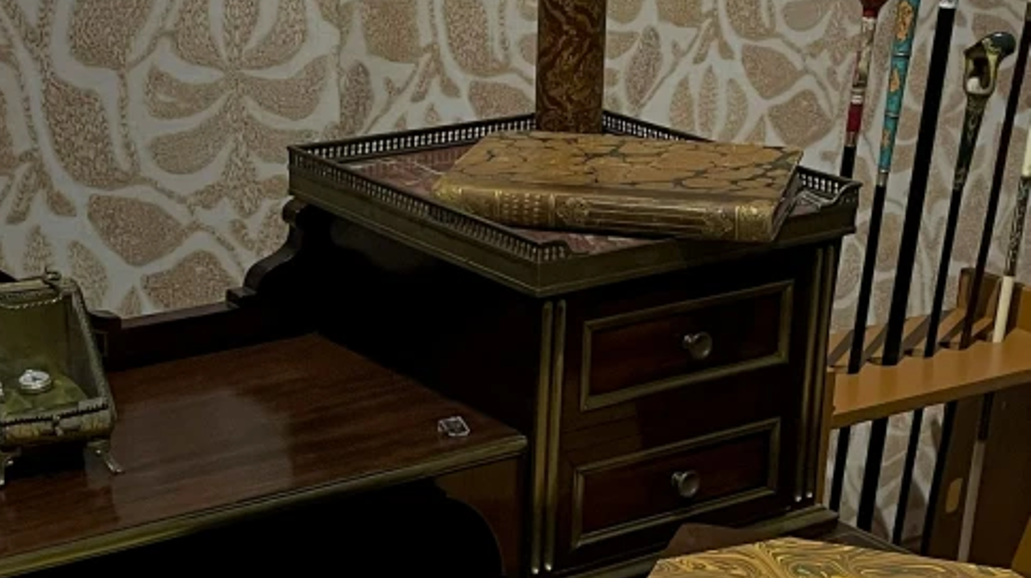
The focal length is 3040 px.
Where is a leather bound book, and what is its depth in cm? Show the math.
Position in the image: (626, 183)
Edges: (443, 179), (796, 192)
Apparent span = √((796 − 443)² + (192 − 179)²) = 353 px
Real span ≈ 24.8 cm
Distance = focal length × real span / apparent span = 3040 × 24.8 / 353 = 213.6 cm
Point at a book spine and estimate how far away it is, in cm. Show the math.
Position in the image: (606, 211)
Edges: (436, 194), (772, 228)
Apparent span = √((772 − 436)² + (228 − 194)²) = 338 px
Real span ≈ 23.3 cm
Distance = focal length × real span / apparent span = 3040 × 23.3 / 338 = 209.6 cm
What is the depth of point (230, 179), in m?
2.40
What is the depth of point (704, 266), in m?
2.14
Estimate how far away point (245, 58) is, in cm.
237.3
